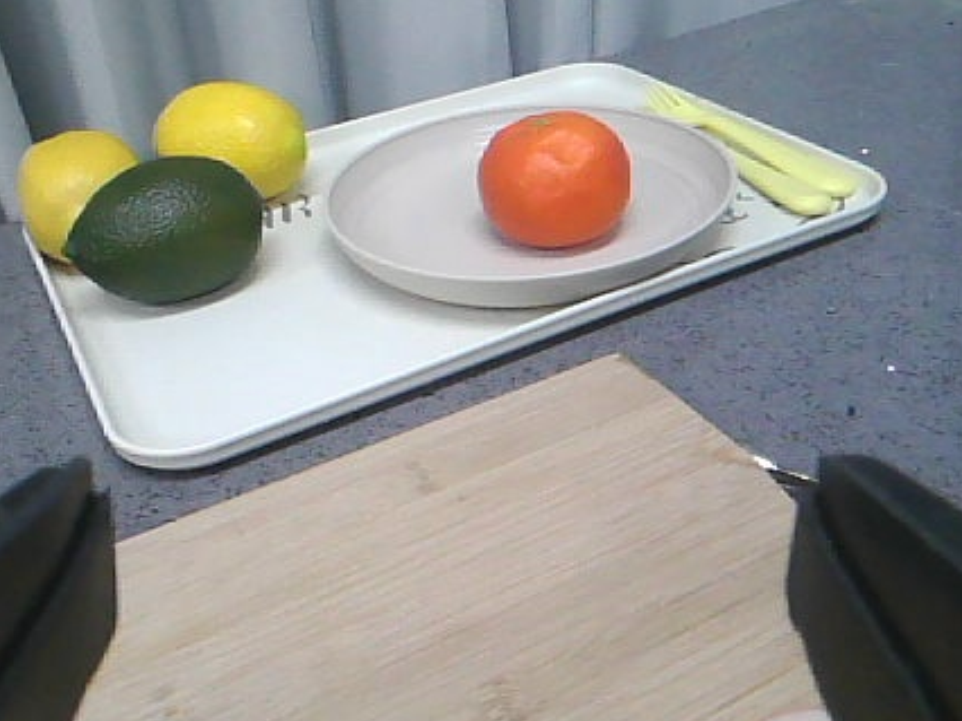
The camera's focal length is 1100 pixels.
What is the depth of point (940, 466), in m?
0.372
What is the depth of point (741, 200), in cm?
55.4
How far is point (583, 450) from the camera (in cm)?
37.3
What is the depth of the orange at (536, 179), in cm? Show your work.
Physical span: about 6.9 cm
Edge pixels: (477, 179), (628, 179)
Apparent span = 628 - 477 = 151 px
Distance = focal length * physical span / apparent span = 1100 * 6.9 / 151 = 50.3 cm
